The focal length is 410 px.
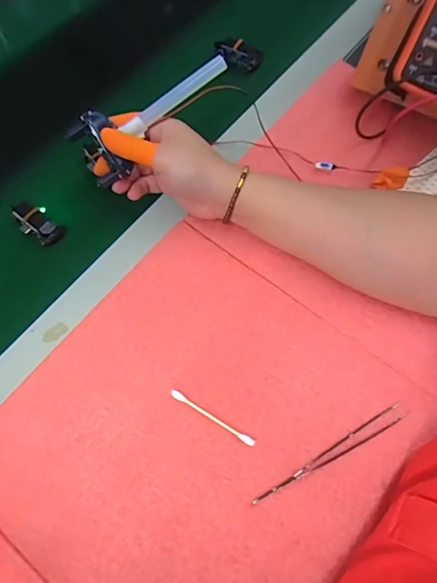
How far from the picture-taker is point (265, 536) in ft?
0.939

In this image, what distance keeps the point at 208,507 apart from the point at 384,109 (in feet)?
1.275

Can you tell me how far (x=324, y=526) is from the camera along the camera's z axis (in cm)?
29.0

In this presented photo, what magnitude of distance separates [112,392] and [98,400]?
12 millimetres

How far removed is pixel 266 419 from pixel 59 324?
0.189 metres

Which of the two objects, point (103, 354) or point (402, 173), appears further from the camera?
point (402, 173)

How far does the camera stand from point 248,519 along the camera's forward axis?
29.1 cm

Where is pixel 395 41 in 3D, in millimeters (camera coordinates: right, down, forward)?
(171, -242, 400)

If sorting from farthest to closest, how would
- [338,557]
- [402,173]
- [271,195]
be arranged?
[402,173] > [271,195] > [338,557]

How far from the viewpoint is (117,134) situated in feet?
1.080

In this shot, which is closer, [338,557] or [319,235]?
[338,557]

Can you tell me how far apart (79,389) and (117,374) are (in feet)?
0.101

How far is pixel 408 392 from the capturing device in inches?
12.76

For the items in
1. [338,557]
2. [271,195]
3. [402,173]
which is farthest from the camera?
[402,173]

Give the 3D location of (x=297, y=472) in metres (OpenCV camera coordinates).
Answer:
(0.057, 0.130, 0.297)

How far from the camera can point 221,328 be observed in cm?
34.4

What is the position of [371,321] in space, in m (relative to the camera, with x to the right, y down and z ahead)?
(0.129, 0.025, 0.347)

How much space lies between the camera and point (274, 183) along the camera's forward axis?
13.24 inches

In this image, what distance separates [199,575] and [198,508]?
0.130 feet

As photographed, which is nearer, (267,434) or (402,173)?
(267,434)

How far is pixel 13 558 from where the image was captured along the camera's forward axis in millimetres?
280

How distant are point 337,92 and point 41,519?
45.1cm

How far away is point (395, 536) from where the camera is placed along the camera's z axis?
0.776ft
